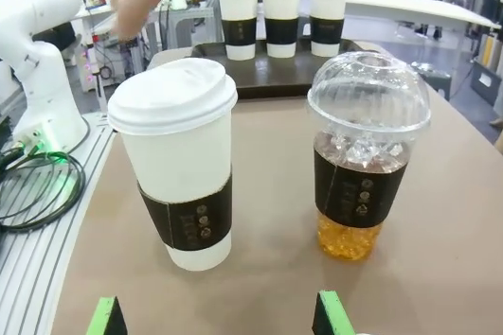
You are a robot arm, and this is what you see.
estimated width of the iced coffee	7 cm
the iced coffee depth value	23 cm
